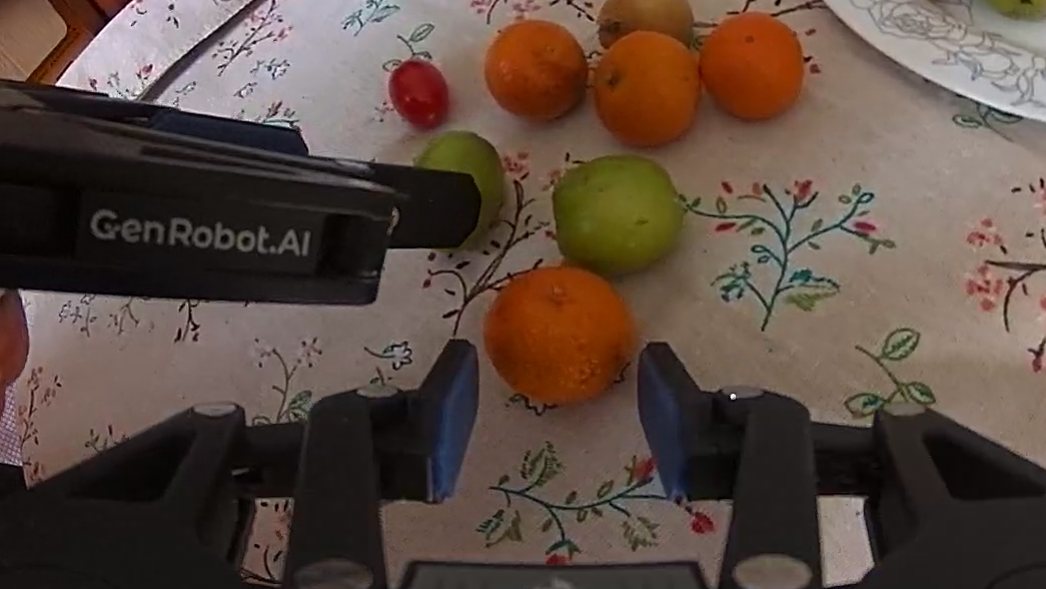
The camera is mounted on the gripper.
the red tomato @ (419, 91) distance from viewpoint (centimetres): 25
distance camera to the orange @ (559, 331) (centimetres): 15
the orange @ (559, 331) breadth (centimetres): 3
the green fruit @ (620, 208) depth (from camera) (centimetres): 18
